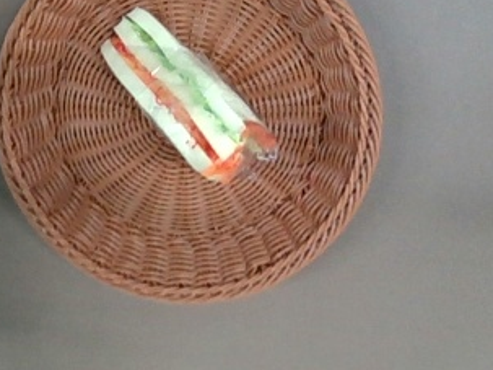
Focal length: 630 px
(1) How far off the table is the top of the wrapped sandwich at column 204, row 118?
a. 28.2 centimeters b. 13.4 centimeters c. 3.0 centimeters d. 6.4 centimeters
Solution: b. 13.4 centimeters
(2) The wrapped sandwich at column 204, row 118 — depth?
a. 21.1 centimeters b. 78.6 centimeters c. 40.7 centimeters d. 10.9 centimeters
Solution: c. 40.7 centimeters
